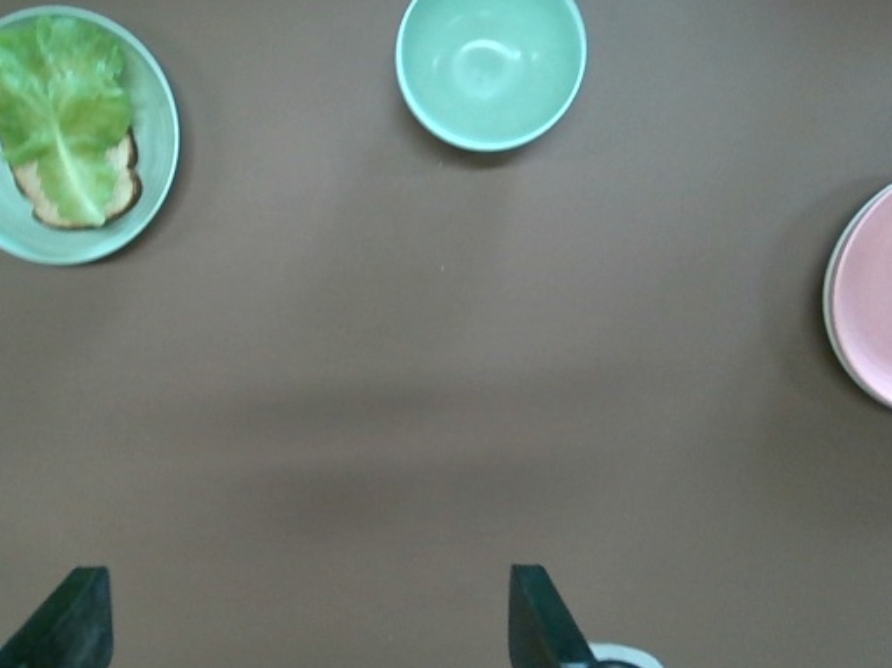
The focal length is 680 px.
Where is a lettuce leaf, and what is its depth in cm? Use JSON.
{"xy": [60, 109], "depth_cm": 51.9}
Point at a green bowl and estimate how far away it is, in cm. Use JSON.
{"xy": [491, 42], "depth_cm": 51.3}
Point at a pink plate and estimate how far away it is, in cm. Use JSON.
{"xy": [866, 274], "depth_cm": 52.3}
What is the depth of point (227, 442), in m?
0.572
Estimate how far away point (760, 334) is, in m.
0.538
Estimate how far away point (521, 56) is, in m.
0.511
